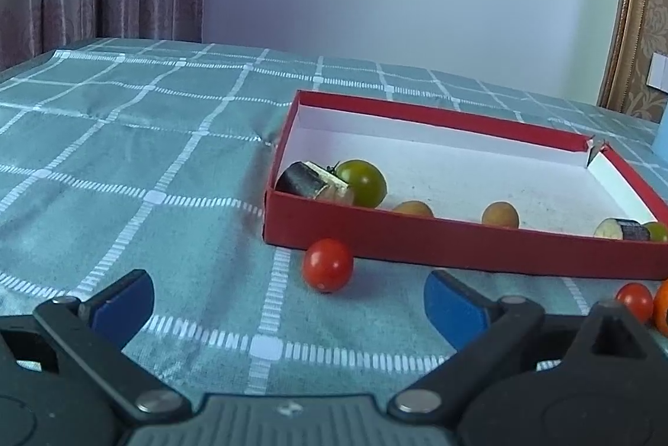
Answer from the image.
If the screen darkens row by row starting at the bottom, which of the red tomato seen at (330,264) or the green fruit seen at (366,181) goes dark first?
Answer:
the red tomato
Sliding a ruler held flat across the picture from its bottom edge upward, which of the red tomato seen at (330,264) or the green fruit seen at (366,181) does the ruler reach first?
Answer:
the red tomato
